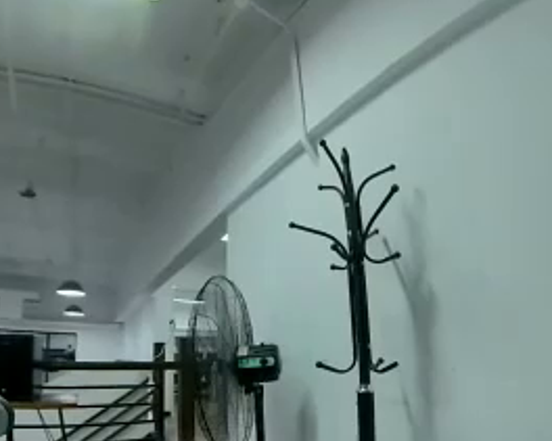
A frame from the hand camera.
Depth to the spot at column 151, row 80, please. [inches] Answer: Somewhere near 106.9 in.
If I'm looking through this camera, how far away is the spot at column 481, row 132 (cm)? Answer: Roughly 89.0 cm from the viewpoint.
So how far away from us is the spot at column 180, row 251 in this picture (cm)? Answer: Its depth is about 310.4 cm.
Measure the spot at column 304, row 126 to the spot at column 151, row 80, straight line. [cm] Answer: Around 181.9 cm, point to point.
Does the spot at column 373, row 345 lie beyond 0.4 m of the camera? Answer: Yes.
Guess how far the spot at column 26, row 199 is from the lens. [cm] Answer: Estimated at 399.6 cm.
